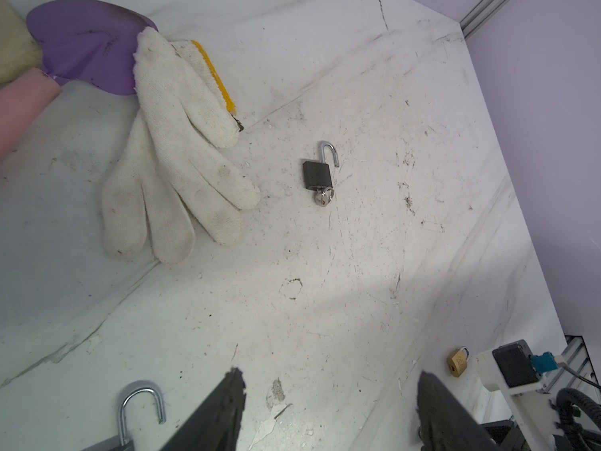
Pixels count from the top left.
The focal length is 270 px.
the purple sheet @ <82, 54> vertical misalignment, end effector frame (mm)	110 up
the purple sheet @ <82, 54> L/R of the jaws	left
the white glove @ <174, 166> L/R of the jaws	left
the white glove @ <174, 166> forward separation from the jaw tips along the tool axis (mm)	157
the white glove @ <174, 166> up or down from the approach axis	up
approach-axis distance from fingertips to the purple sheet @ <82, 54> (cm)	17.1
